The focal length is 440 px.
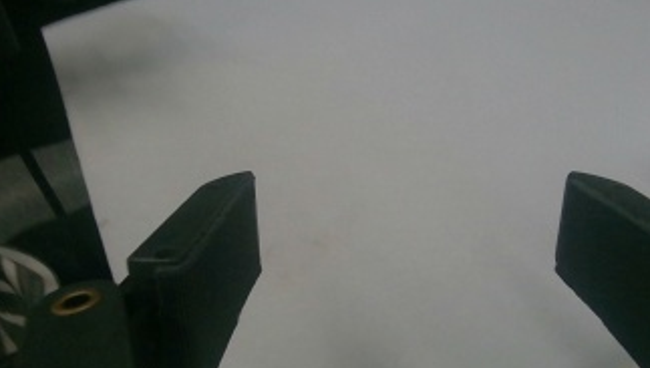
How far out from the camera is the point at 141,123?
1.055 ft

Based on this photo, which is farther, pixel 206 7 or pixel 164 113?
pixel 206 7

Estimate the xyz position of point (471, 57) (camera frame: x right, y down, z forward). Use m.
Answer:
(0.109, -0.094, 0.314)

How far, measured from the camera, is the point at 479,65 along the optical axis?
0.302m

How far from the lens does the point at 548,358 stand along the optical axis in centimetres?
14.9

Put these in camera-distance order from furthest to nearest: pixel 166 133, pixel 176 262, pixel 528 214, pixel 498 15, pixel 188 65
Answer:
pixel 188 65 > pixel 498 15 > pixel 166 133 > pixel 528 214 > pixel 176 262

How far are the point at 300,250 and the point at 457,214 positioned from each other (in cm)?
7.6

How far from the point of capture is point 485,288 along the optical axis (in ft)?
0.571

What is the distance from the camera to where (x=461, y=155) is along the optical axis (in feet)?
0.774

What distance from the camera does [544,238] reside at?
0.186m

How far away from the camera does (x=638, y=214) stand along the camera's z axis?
74 mm

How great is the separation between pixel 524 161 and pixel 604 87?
90mm

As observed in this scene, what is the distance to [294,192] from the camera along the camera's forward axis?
23.9 cm

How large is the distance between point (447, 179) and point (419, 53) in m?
0.146

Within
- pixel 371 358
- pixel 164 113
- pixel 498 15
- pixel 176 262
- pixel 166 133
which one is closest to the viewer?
pixel 176 262

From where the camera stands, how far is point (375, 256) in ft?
0.645

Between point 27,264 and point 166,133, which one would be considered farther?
point 27,264

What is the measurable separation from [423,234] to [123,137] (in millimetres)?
221

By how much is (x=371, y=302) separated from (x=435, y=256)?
0.036m

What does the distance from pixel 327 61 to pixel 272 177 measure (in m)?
0.139

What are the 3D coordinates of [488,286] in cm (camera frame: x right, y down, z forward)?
(6.7, 4.2, 17.4)

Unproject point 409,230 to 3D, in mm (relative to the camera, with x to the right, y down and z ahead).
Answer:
(40, 22, 204)

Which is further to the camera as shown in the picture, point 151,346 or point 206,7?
point 206,7
